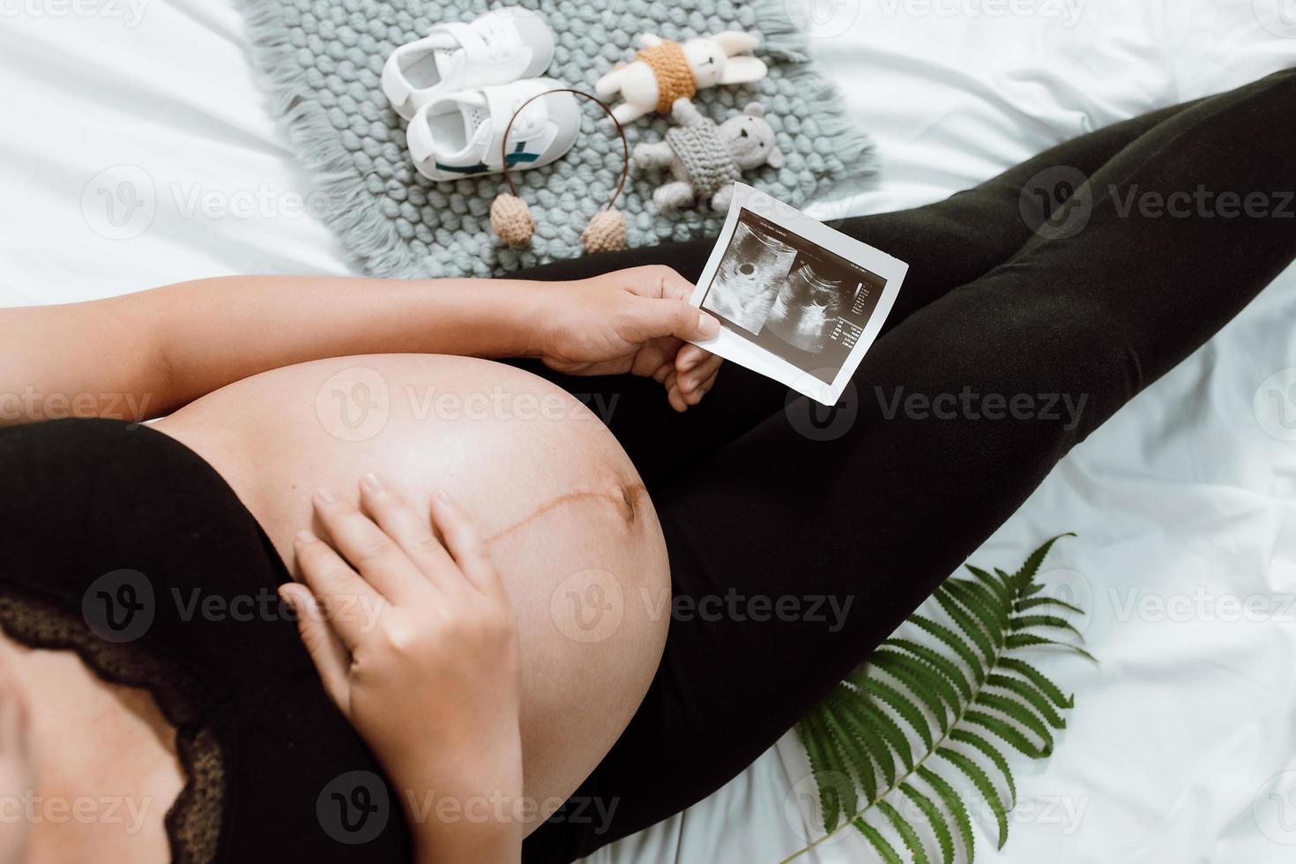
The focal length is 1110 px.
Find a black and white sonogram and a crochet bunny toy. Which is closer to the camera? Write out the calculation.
Black and white sonogram: at (793, 295), depth ≈ 61.9 cm
Crochet bunny toy: at (678, 71), depth ≈ 77.0 cm
Comparison: 61.9 < 77.0
Answer: black and white sonogram
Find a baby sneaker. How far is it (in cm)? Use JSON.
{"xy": [466, 57], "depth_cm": 74.6}
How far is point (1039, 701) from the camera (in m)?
0.70
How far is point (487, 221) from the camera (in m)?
0.79
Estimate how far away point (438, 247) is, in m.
0.78
